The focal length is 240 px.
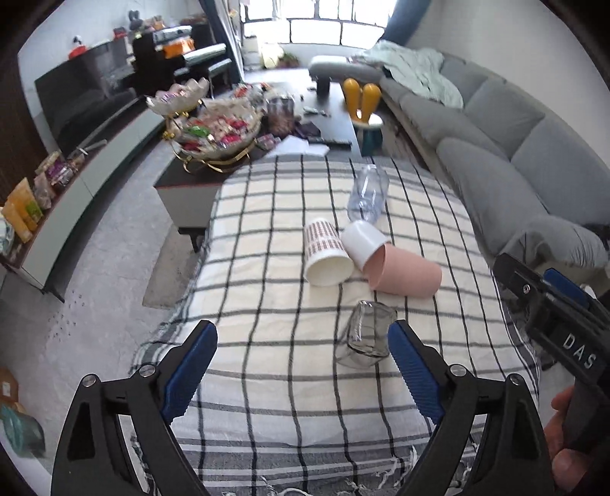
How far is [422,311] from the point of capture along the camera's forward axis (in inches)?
13.35

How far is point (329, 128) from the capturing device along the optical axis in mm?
836

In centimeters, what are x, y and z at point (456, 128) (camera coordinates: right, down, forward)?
(89.8, -75.9, 98.8)

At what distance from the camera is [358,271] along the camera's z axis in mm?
377

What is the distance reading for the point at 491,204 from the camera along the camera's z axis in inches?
25.37

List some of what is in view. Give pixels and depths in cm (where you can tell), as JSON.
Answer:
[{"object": "smoky glass cup", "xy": [367, 334]}, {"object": "patterned paper cup", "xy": [326, 254], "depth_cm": 31.4}, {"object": "grey sofa", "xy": [515, 153]}, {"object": "clear plastic cup", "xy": [368, 193]}, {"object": "tiered snack stand", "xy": [214, 126], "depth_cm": 65.6}, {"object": "checked cloth", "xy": [275, 275], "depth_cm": 37.1}]

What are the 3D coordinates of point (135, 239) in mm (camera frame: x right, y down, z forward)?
(-894, -102, 1025)

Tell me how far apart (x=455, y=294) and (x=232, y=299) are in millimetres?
382

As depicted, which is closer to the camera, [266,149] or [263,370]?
[263,370]

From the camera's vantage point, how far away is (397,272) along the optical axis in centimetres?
30.9

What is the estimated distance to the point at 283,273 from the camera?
1.220 ft

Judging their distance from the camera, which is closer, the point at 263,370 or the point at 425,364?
the point at 425,364

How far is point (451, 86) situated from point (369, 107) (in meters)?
1.10

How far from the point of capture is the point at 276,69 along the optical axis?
3.19 meters

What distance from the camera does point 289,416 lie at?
24.9cm

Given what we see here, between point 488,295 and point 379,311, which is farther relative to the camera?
point 488,295

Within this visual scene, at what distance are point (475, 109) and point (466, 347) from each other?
1.85 meters

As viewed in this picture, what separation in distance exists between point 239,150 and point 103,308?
0.96 m
